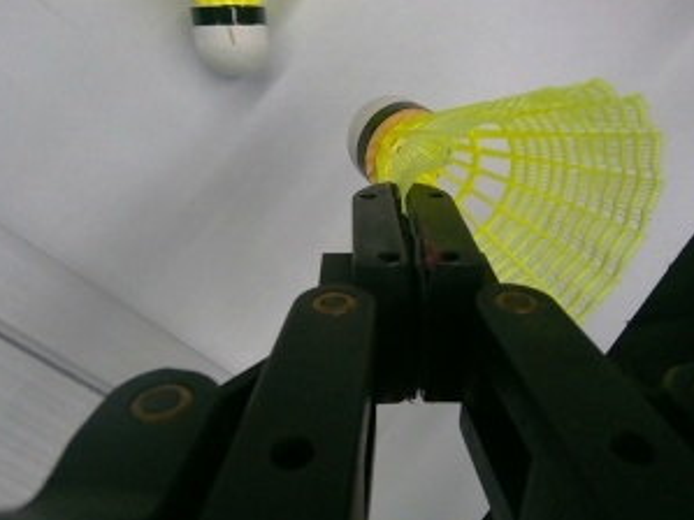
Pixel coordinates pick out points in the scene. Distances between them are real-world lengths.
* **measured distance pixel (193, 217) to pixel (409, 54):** 0.114 metres
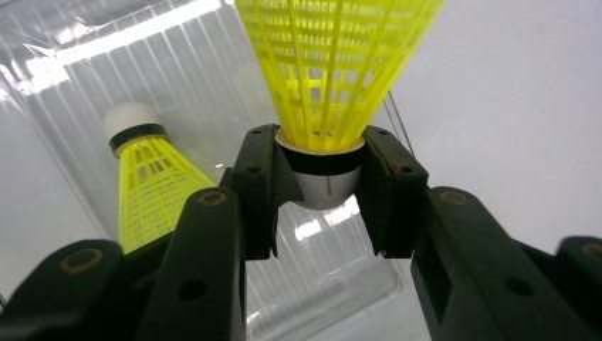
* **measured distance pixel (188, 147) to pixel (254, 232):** 0.117 metres
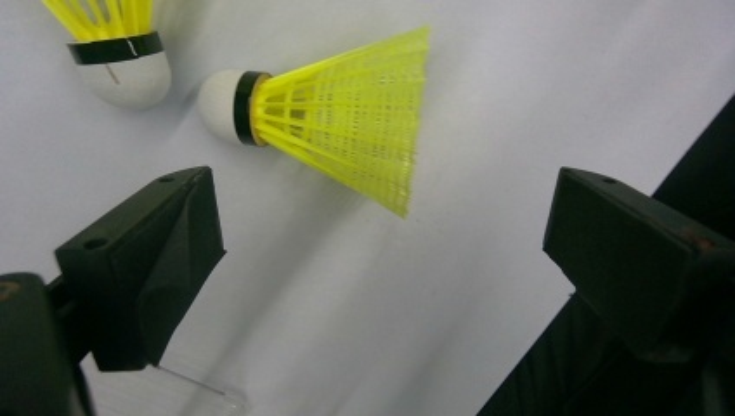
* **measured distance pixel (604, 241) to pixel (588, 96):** 0.125 metres
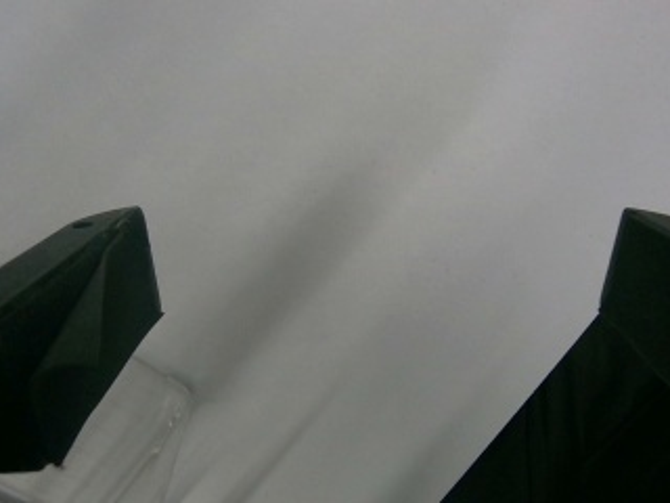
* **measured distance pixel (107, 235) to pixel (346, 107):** 0.103 metres
